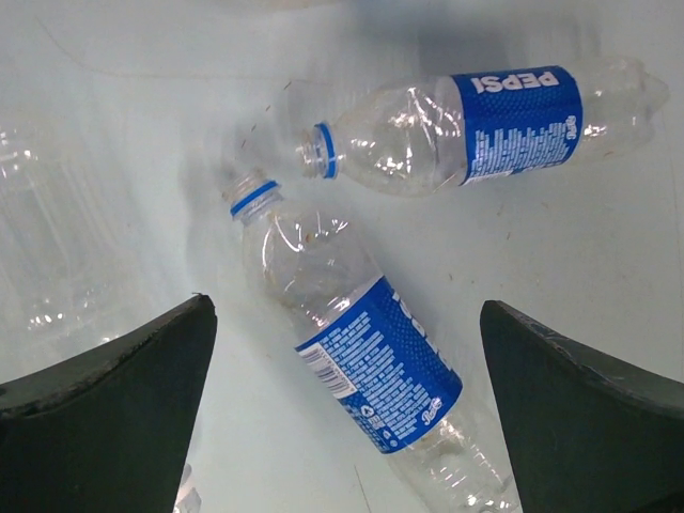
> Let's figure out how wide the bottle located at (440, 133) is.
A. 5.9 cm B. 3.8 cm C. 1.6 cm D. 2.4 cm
A. 5.9 cm
